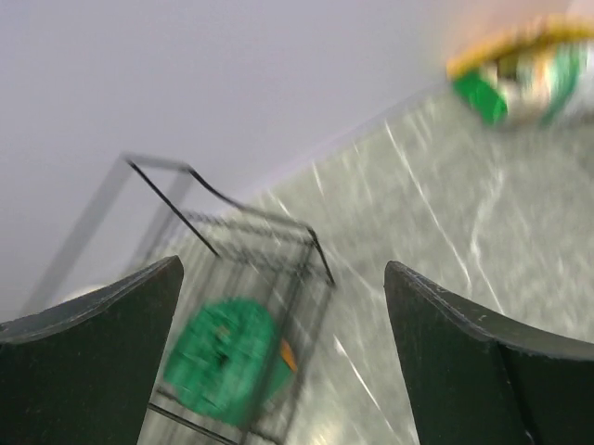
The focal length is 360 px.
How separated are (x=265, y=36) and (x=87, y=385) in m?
0.447

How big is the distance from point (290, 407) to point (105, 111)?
0.419 m

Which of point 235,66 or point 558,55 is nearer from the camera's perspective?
point 235,66

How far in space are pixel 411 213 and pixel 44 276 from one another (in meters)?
0.561

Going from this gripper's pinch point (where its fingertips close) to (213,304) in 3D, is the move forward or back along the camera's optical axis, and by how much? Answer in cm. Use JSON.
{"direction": "forward", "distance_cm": 25.8}

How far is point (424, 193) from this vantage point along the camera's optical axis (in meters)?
0.569

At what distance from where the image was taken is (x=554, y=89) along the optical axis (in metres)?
0.508

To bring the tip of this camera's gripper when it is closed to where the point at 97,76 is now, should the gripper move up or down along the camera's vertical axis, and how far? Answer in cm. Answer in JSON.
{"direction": "up", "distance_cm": 17.5}

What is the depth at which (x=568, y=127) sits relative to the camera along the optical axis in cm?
57.5

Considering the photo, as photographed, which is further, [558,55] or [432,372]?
[558,55]

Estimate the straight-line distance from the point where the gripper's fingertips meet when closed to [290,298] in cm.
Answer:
38.7

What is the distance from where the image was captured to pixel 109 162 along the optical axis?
45.8cm

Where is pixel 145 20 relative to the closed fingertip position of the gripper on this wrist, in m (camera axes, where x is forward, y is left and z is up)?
(0.217, 0.148, 0.226)

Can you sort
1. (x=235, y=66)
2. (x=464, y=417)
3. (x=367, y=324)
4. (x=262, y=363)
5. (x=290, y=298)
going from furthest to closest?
(x=290, y=298) > (x=367, y=324) > (x=235, y=66) > (x=262, y=363) > (x=464, y=417)

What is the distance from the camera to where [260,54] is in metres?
0.455

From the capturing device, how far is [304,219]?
1.936 ft

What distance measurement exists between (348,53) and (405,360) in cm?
49.5

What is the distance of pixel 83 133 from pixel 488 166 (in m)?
0.571

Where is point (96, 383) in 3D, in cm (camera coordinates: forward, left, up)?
(8.8, 4.9, -3.9)

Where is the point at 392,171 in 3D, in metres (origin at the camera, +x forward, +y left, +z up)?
(0.603, -0.160, 0.089)

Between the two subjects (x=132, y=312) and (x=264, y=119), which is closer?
(x=132, y=312)

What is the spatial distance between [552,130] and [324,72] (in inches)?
15.03

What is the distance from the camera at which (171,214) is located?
23.03 inches

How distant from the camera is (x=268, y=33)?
0.441 m

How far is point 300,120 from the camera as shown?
57.3 cm

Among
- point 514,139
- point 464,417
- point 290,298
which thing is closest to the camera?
point 464,417

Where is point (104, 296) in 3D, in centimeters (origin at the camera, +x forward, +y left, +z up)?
(10.1, 5.3, -2.0)
